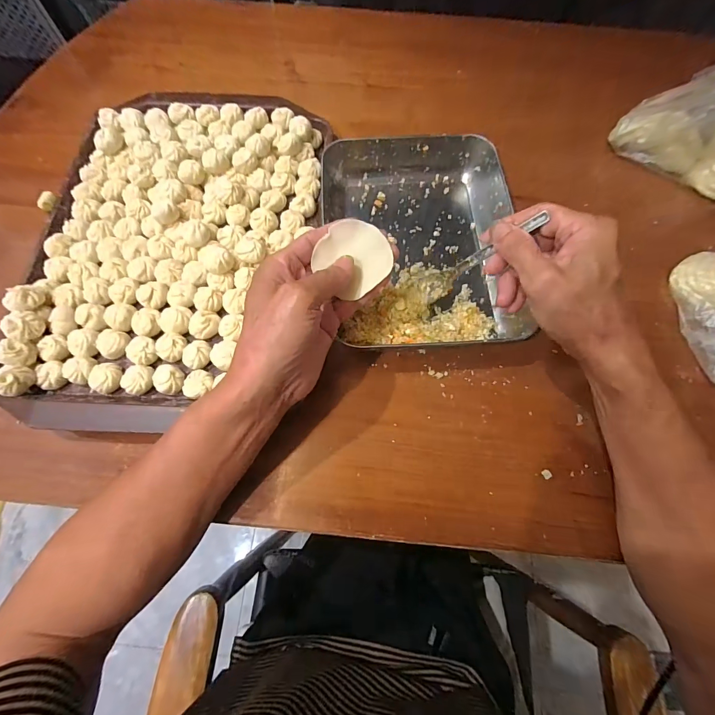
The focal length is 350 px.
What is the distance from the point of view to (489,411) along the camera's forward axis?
341 mm

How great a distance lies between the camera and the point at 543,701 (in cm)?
96.4

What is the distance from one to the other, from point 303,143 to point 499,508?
17.73 inches

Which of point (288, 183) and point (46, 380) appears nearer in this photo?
point (46, 380)

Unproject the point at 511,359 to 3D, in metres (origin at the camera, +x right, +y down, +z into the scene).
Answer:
(0.156, 0.002, 0.356)

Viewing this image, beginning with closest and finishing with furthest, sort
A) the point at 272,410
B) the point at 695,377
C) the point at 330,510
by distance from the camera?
1. the point at 272,410
2. the point at 330,510
3. the point at 695,377

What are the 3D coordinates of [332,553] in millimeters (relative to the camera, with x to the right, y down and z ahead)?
(-34, 269, 484)

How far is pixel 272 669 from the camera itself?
1.151 ft

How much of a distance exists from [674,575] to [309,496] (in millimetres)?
280

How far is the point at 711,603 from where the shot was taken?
23.8 centimetres

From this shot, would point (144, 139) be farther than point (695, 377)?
Yes

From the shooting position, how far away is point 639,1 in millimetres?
618

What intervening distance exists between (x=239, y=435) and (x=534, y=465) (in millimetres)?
262

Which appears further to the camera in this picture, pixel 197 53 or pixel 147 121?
pixel 197 53

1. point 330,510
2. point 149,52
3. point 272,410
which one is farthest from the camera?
point 149,52

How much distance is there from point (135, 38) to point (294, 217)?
1.354ft

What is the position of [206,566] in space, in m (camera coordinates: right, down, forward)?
(-0.438, 0.605, 1.021)

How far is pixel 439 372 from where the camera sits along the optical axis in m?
0.35

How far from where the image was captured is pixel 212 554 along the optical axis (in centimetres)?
103.3

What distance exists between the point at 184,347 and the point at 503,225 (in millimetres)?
303

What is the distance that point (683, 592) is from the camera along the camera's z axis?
0.25 m

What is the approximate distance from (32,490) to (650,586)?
20.32 inches

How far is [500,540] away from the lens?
0.30 meters
